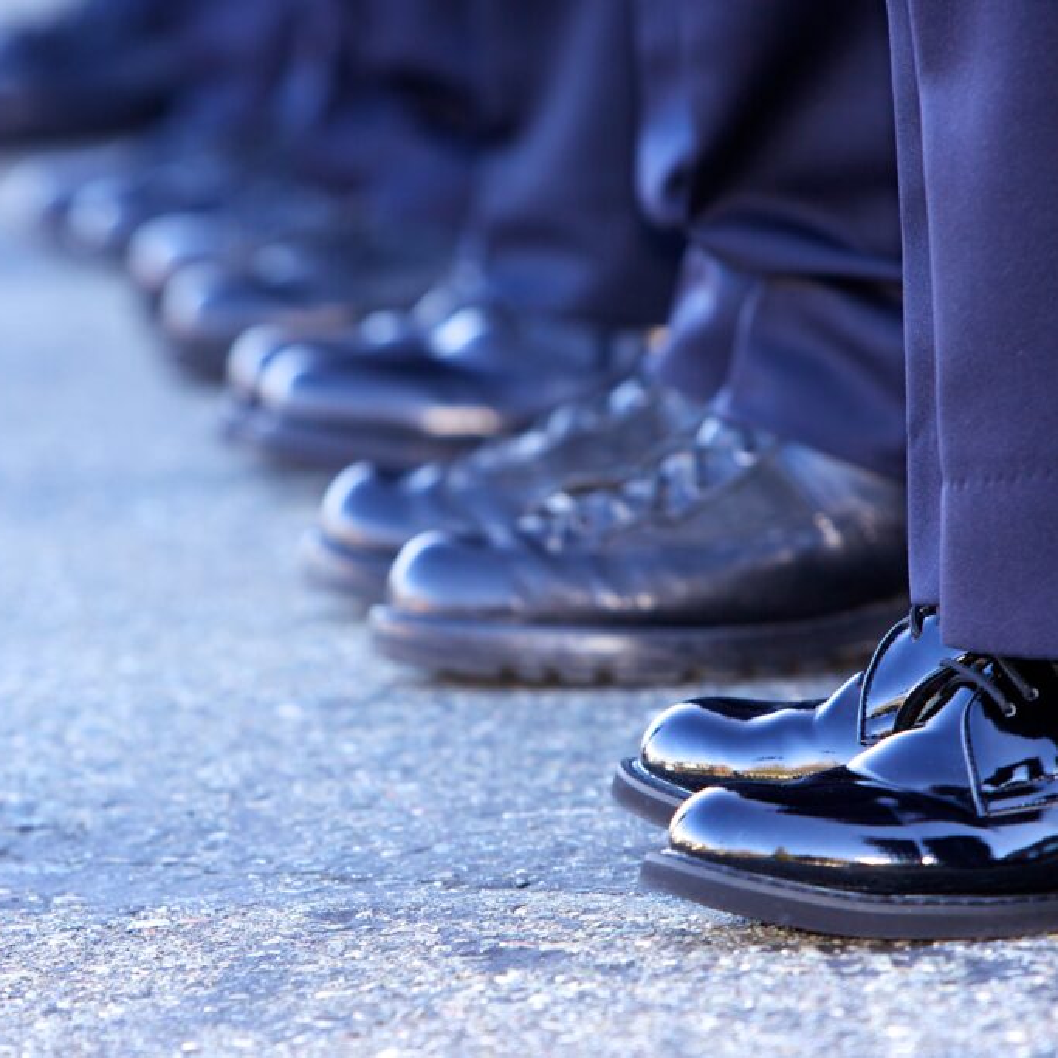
the blurred shoe in background at (x=666, y=570) camera distance = 6 ft
distance from camera to the shoe sole at (x=961, y=908) = 4 ft
the black dress shoe at (x=1010, y=803) camera range = 4 ft
closer one (pixel (x=783, y=327), pixel (x=903, y=682)) = pixel (x=903, y=682)
depth to pixel (x=944, y=885) = 4 ft
pixel (x=1051, y=247) observed depth = 4 ft
